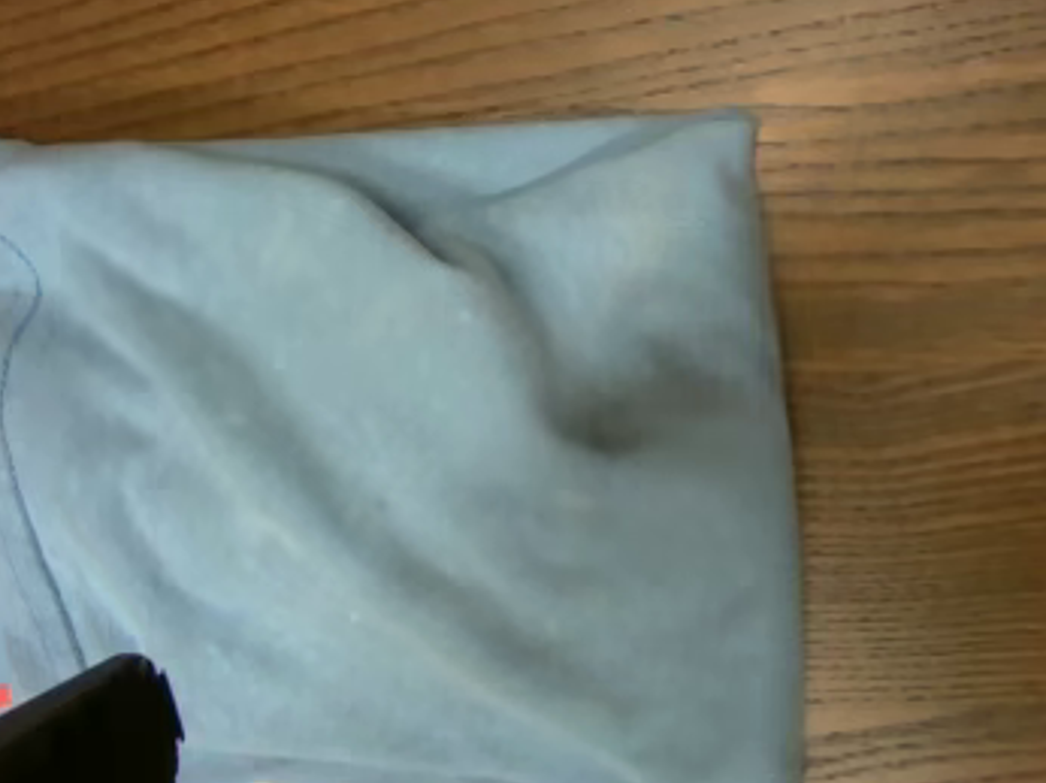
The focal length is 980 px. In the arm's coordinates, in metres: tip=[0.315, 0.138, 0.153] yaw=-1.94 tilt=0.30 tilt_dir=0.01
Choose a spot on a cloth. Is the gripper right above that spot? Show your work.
Cloth: at (343, 445)
Spot straight below the gripper: (705, 397)
Gap right in the image: about -0.096 m
Gap up in the image: about -0.016 m
Image right, in the arm's axes = (cos(yaw), sin(yaw)) = (cos(-1.94), sin(-1.94)) = (-0.361, -0.933)
Image up, in the arm's axes = (-sin(yaw), cos(yaw)) = (0.933, -0.361)
Move = gap right * image right + gap up * image up = -0.096 * (-0.361, -0.933) + (-0.016) * (0.933, -0.361) = (0.020, 0.095) m
New position = tip + move = (0.315, 0.138) + (0.020, 0.095) = (0.335, 0.233) m
Length of the move = sqrt(0.020^2 + 0.095^2) = 0.097 m
Lined up (within 0.02 m)? 0.097 >= 0.02, so no
